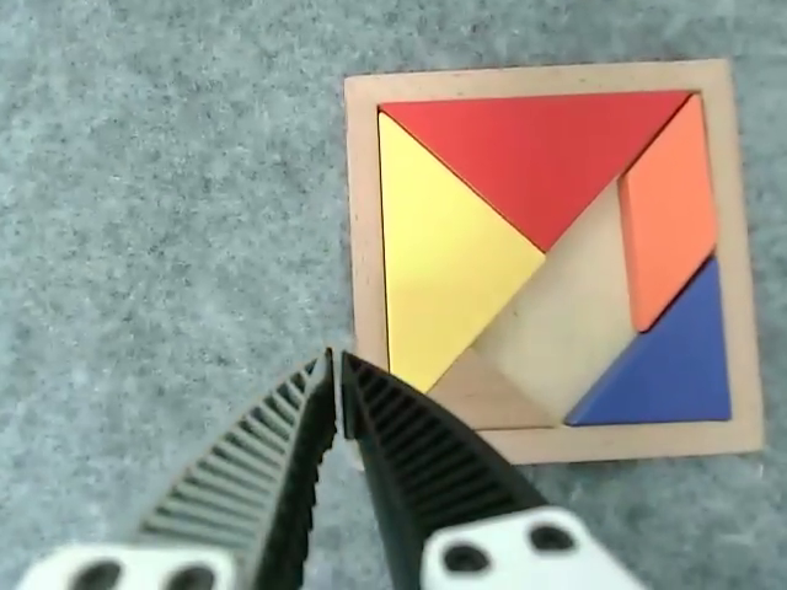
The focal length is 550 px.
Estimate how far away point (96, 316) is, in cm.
17.6
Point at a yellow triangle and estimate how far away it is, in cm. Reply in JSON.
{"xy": [458, 261], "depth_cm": 16.7}
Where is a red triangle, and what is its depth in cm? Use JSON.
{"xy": [539, 156], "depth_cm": 17.0}
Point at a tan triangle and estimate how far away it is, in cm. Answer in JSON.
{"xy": [474, 392], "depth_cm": 16.7}
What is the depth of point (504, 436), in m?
0.165
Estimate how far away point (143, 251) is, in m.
0.178
